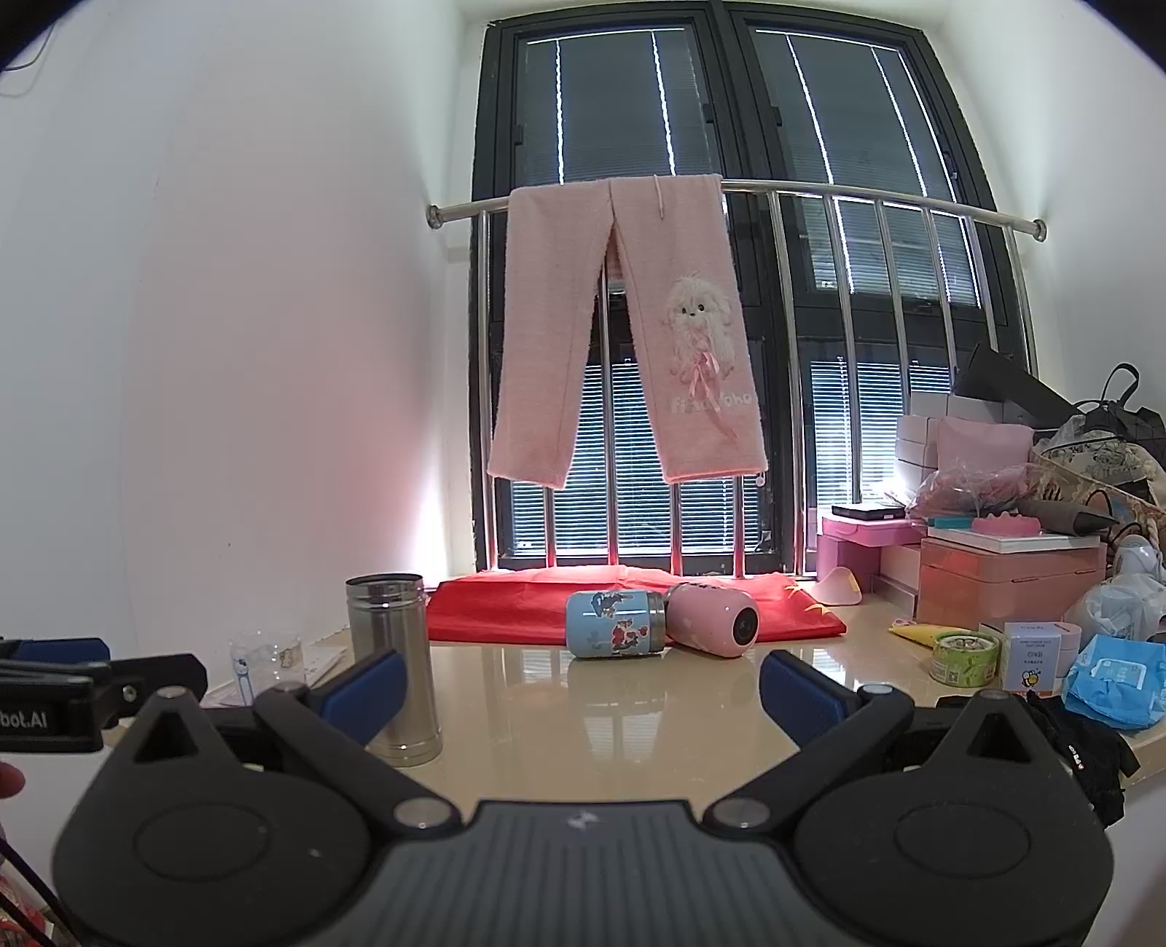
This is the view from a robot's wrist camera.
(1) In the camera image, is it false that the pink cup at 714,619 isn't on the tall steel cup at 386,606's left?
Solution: No.
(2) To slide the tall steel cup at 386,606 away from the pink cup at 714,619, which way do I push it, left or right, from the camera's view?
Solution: Left.
